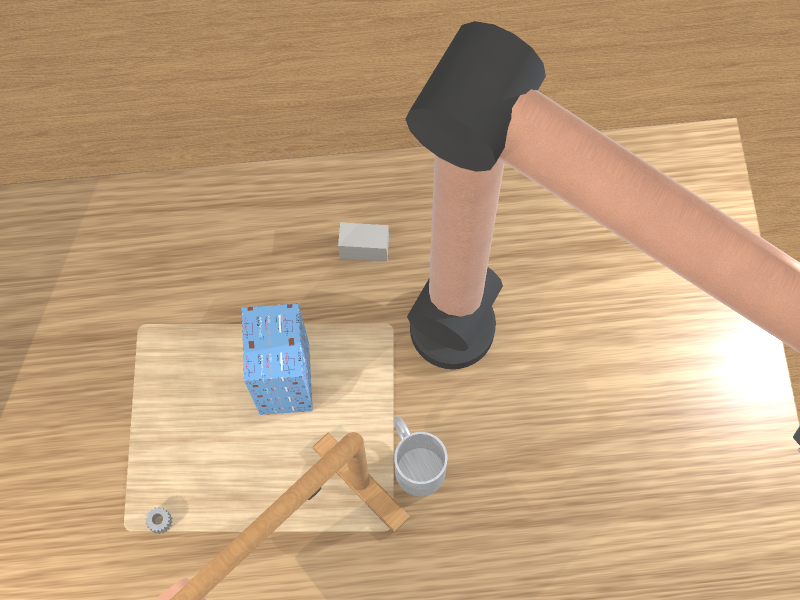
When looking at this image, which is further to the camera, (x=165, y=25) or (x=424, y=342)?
(x=165, y=25)

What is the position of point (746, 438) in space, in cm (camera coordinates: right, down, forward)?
(47.3, 18.9, 172.4)

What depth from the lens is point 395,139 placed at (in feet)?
9.365

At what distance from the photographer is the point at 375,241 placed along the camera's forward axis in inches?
69.64

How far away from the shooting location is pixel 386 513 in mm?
1680

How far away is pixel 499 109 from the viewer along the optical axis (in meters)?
1.094

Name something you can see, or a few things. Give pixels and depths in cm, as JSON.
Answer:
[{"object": "gear", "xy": [153, 517], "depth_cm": 167.8}, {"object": "mug", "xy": [419, 461], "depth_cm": 171.3}]

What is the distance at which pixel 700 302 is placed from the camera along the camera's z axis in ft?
5.870

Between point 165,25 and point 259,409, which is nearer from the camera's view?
point 259,409

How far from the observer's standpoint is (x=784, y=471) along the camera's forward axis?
1.709 m

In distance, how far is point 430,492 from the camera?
168.9cm

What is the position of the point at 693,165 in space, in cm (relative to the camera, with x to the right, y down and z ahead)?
(43.2, -19.8, 185.9)

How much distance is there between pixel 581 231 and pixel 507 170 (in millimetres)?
142

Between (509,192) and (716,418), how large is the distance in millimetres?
436

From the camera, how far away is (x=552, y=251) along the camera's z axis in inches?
71.50

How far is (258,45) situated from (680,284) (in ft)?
4.812

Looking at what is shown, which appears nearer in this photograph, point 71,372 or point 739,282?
point 739,282

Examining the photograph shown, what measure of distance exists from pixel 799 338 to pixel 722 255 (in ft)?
0.366
